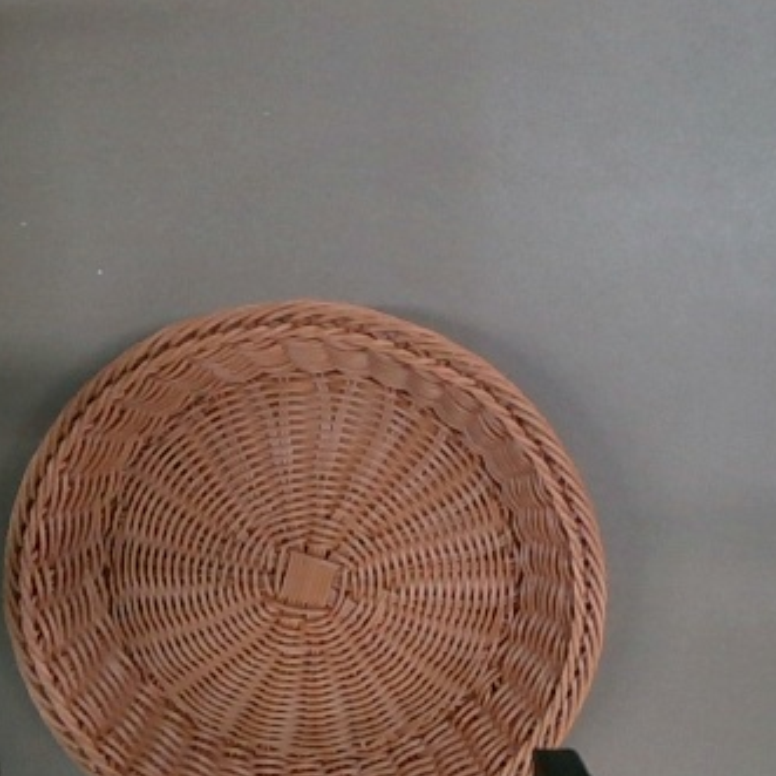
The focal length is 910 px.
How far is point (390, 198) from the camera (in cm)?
45.1
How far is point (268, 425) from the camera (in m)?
0.465
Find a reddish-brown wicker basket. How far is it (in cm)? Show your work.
Position in the image: (305, 568)
Edge pixels: (37, 450), (572, 717)
Apparent size = √((572 - 37)² + (717 - 450)²) = 598 px
Actual size ≈ 29.0 cm
Distance = focal length · actual size / apparent size = 910 · 29.0 / 598 = 44.1 cm
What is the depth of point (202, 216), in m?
0.454
